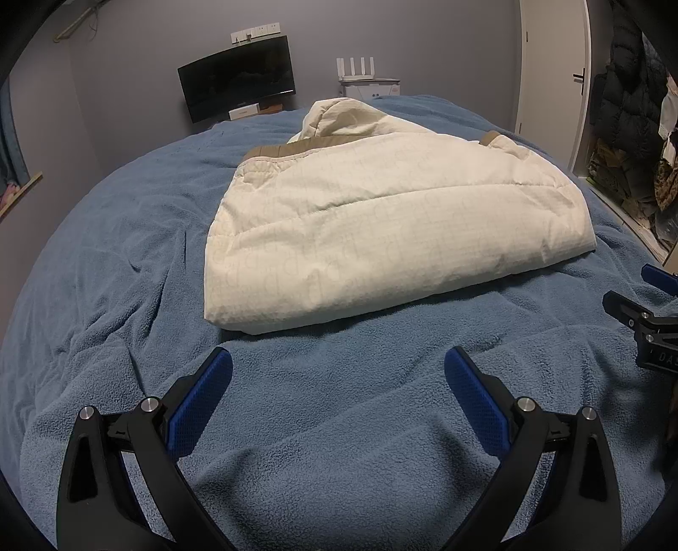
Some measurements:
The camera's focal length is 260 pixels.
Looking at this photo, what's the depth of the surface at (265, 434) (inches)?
6.8

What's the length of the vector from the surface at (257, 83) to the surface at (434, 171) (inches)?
61.4

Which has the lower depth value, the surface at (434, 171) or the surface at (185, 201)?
surface at (434, 171)

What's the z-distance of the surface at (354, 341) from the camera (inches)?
8.9

